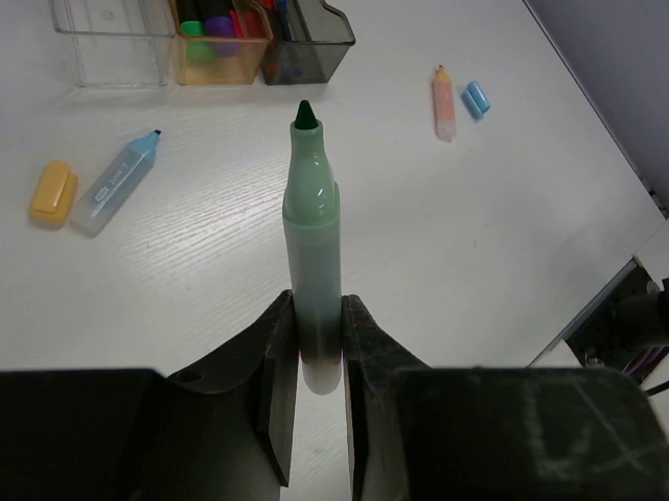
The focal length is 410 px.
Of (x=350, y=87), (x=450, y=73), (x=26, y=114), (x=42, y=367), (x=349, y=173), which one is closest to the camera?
(x=42, y=367)

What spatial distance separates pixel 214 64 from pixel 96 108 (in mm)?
106

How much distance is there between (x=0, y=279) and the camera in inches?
11.03

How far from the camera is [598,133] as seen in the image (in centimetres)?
62.0

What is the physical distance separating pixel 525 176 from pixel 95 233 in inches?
19.13

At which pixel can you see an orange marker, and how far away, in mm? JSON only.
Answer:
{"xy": [444, 101], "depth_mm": 494}

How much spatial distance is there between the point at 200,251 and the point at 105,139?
12.1cm

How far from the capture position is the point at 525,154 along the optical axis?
537 millimetres

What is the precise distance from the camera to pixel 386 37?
49.9cm

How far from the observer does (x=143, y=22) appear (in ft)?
1.236

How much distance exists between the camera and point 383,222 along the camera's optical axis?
418 millimetres

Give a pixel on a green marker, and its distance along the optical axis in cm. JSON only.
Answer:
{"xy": [313, 219], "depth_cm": 9.3}

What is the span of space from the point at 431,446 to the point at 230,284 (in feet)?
1.066

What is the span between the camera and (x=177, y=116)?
14.34 inches

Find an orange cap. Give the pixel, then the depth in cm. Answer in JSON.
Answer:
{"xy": [52, 193], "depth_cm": 29.3}

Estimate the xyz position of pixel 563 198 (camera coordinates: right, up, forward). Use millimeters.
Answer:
(303, 77, 543)

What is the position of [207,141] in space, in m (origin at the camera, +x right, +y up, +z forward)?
(-0.118, 0.104, 0.369)

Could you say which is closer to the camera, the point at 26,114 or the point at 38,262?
the point at 38,262

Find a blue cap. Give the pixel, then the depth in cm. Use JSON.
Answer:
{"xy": [477, 98], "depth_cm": 51.1}

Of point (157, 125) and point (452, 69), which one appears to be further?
point (452, 69)

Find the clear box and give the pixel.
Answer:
(111, 42)

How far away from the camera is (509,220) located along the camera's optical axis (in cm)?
49.1

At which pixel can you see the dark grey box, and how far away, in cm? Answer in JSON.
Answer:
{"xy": [308, 42], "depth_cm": 37.0}
